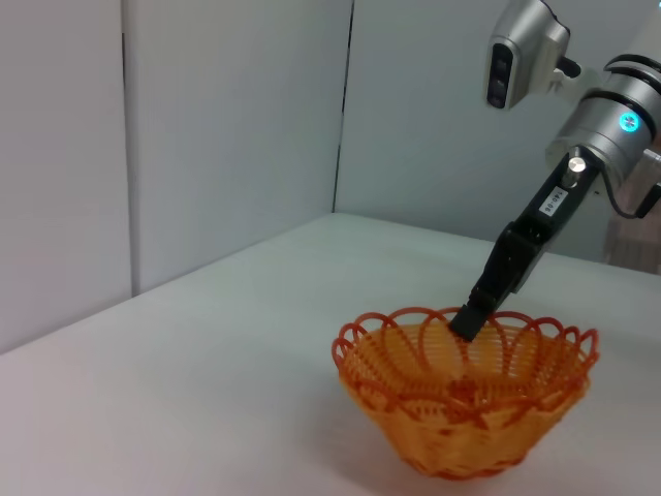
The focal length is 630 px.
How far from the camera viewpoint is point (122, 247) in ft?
1.709

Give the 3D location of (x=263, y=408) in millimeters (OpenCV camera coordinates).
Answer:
(-38, 101, 403)

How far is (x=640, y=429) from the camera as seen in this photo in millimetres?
416

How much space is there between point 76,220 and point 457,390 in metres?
0.298

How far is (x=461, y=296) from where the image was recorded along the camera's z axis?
24.40 inches

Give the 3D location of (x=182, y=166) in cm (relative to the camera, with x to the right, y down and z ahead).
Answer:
(-12.6, -7.5, 56.4)

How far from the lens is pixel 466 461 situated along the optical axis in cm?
31.8

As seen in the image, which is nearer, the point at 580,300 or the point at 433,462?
the point at 433,462

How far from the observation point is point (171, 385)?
42.1cm

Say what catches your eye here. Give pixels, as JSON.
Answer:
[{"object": "basket", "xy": [465, 407]}]

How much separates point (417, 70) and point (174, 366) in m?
0.519

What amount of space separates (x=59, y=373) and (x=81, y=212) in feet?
0.397

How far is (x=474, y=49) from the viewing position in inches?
30.13

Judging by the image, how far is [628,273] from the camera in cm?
73.2

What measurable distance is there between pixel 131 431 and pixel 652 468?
1.008 ft

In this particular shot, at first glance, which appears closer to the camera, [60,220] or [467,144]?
[60,220]

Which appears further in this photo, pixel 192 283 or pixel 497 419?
pixel 192 283

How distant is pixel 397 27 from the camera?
79.2cm
